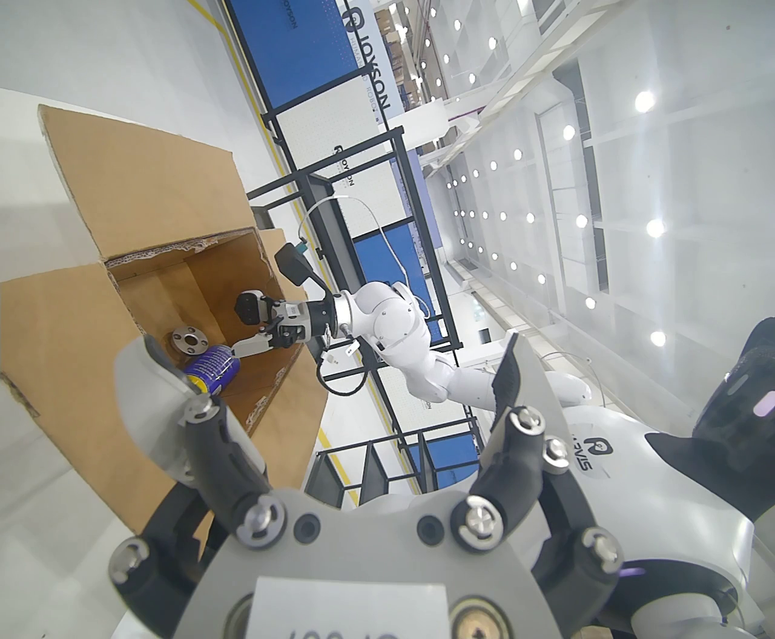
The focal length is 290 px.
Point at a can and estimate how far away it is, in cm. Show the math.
Position in the image: (216, 367)
Edge pixels: (201, 355), (228, 382)
Size in pixels = sqrt((228 - 201)^2 + (382 - 355)^2) = 38 px
Physical size: about 6.0 cm
Distance = focal length * physical size / size in pixels = 290 * 6.0 / 38 = 45.8 cm
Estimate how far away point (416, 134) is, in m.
4.203
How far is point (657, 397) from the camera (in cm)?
405.2
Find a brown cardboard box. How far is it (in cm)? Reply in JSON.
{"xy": [165, 212], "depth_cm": 29.9}
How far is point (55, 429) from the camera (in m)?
0.145
